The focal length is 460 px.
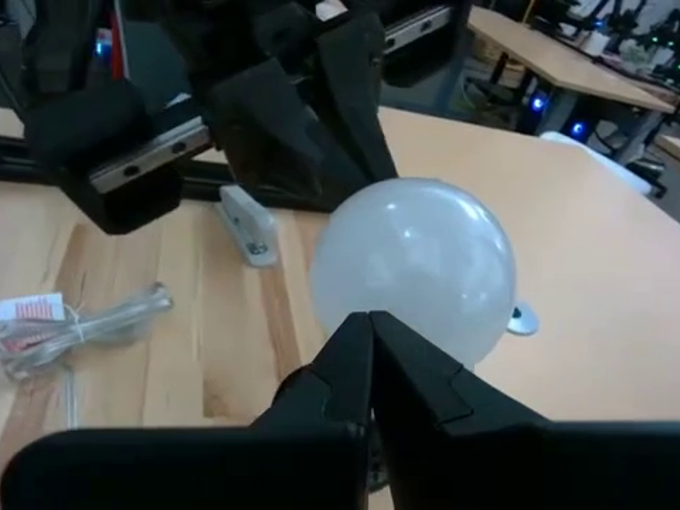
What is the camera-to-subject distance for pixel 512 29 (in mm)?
2953

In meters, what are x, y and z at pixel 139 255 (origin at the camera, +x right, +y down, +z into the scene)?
(-0.215, 0.001, 0.490)

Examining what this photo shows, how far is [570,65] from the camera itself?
240.9 cm

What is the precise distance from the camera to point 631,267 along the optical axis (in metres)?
0.77

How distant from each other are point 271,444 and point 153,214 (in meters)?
0.18

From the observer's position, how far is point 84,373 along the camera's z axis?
371 mm

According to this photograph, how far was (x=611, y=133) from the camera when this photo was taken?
2.99 metres

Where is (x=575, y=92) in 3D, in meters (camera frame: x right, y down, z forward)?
(1.200, -0.825, 2.322)

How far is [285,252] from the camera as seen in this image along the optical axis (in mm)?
561

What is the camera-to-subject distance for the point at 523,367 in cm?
51.0

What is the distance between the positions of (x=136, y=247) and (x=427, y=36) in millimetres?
398

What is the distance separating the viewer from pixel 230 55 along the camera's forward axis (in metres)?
0.17

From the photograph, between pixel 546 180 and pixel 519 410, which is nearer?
pixel 519 410

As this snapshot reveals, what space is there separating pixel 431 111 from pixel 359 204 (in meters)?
3.47

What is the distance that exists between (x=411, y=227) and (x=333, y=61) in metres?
0.07

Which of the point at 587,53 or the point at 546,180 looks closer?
the point at 546,180

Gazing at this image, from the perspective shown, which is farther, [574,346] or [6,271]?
[574,346]
